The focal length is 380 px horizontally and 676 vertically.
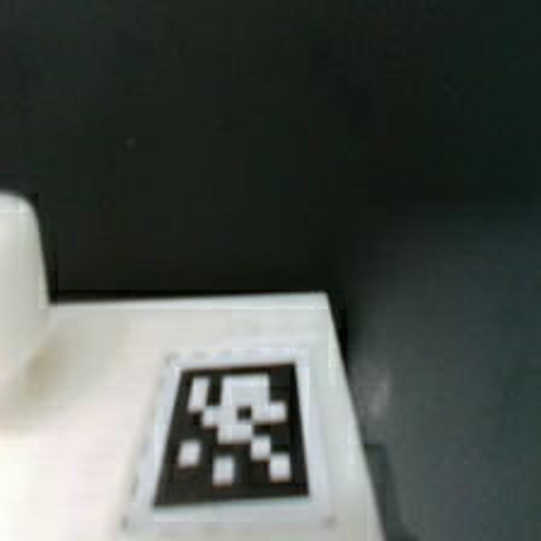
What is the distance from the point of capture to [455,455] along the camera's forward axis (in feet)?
0.323

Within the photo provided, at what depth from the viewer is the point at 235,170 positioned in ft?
0.272

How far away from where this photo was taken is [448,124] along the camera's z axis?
83 millimetres

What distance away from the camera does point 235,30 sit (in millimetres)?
78

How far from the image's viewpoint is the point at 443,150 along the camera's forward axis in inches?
3.30

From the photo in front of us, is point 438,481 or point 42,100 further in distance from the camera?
point 438,481

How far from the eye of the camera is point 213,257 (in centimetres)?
8.6

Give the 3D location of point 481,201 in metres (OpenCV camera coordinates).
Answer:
(0.047, -0.008, 0.086)

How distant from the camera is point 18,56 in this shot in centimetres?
7.7

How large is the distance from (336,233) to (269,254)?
0.016 m

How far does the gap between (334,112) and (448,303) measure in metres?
0.038

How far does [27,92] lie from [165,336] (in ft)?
0.132

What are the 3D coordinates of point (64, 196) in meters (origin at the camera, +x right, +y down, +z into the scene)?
(-0.045, -0.008, 0.083)

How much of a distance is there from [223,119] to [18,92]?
0.042m

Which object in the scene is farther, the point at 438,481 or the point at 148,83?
the point at 438,481

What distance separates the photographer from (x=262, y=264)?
0.285 ft

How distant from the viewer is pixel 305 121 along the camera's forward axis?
0.081 metres

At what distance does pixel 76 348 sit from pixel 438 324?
3.13 inches

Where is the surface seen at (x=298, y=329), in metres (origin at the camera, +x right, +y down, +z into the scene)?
(0.005, 0.007, 0.077)

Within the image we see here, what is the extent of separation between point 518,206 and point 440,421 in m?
0.034
